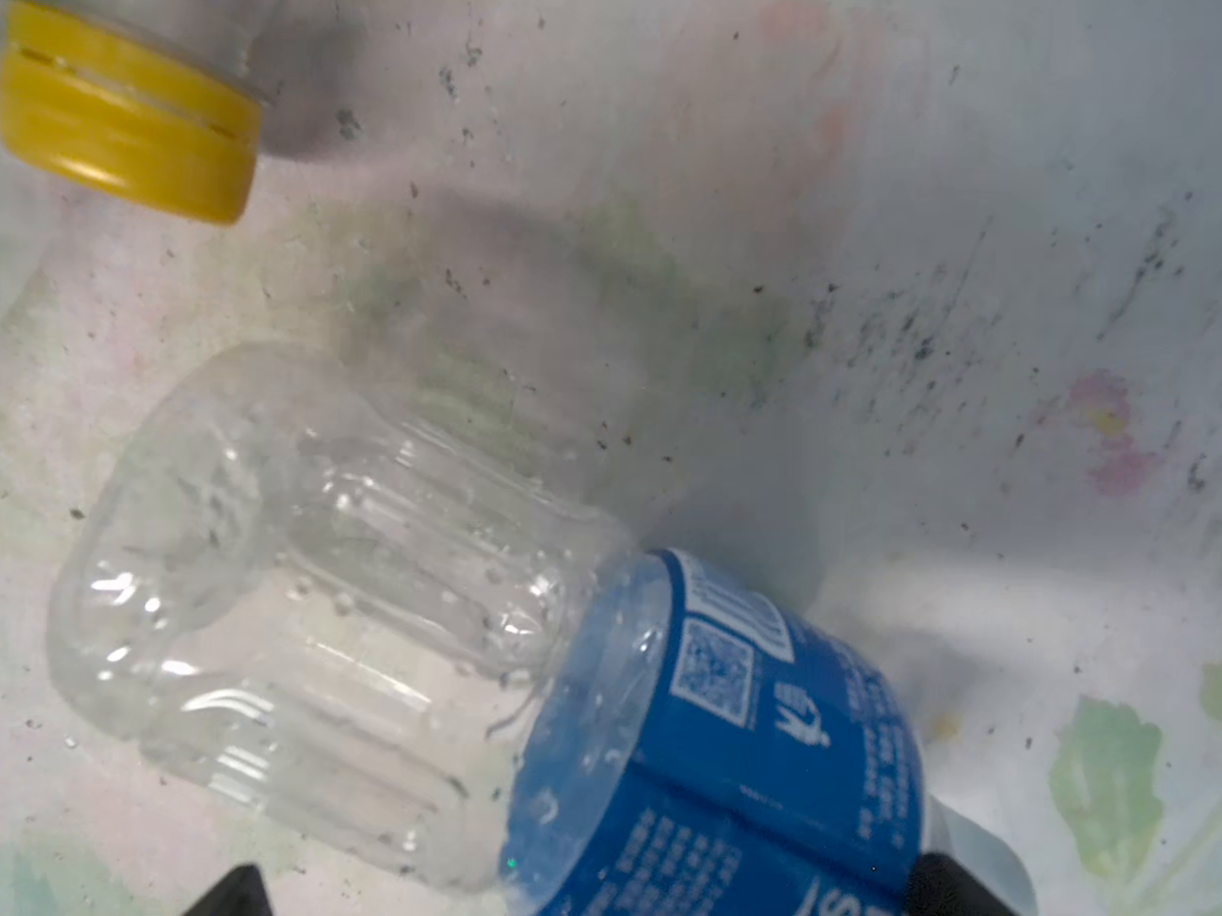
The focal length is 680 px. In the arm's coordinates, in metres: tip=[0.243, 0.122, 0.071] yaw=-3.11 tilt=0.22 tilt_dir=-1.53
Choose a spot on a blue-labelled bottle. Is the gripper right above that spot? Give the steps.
Blue-labelled bottle: at (372, 636)
Going straight down, the gripper lands at: (572, 896)
Error right in the image ≈ -0.043 m
Error up in the image ≈ 0.011 m
Image right, in the arm's axes = (cos(yaw), sin(yaw)) = (cos(-3.11), sin(-3.11)) = (-1.000, -0.032)
Image up, in the arm's axes = (-sin(yaw), cos(yaw)) = (0.032, -1.000)
Move = error right × image right + error up × image up = -0.043 × (-1.000, -0.032) + 0.011 × (0.032, -1.000) = (0.043, -0.010) m
Target = tip + move = (0.243, 0.122) + (0.043, -0.010) = (0.286, 0.112) m
Distance to move = √(0.043² + (-0.010)²) = 0.044 m
Lined up (within 0.02 m)? 0.044 ≥ 0.02, so no
